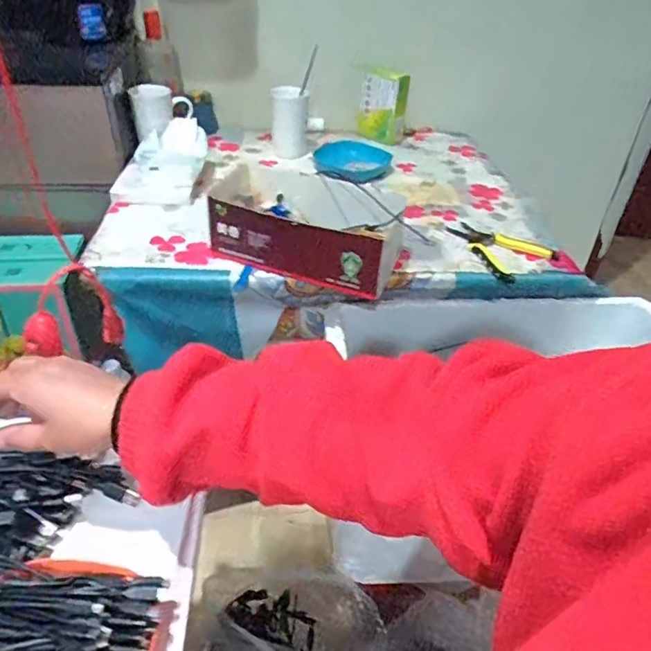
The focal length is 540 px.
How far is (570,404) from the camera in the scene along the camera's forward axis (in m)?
0.27

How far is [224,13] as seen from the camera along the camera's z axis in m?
0.97

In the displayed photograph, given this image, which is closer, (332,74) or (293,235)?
(293,235)

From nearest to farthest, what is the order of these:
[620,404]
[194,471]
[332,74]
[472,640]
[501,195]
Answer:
[620,404] → [194,471] → [472,640] → [501,195] → [332,74]

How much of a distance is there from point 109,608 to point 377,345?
1.862 feet

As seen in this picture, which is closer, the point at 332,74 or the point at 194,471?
the point at 194,471

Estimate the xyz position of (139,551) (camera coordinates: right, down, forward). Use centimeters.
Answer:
(-15.4, 18.7, 44.7)

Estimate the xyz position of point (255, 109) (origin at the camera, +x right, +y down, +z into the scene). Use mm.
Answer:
(-145, -444, 1109)

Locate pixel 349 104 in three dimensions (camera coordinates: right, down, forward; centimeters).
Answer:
(5.2, -47.9, 117.1)

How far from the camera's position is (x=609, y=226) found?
1.50 meters

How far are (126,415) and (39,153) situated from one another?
67.3 cm

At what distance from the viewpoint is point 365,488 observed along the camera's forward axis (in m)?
0.37

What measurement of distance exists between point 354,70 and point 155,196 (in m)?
0.51

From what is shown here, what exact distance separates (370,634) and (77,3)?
1.03 m

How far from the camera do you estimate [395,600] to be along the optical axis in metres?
0.70

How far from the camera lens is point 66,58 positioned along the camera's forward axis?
88.5cm

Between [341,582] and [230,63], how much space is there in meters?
0.93

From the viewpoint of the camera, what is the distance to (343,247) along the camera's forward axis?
2.228ft

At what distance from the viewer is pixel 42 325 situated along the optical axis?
1.506 ft

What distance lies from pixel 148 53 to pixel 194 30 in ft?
0.32

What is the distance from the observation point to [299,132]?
1.03 m

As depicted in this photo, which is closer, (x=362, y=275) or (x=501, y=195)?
(x=362, y=275)

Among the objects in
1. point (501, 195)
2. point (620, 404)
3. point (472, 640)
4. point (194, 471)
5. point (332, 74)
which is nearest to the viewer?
point (620, 404)
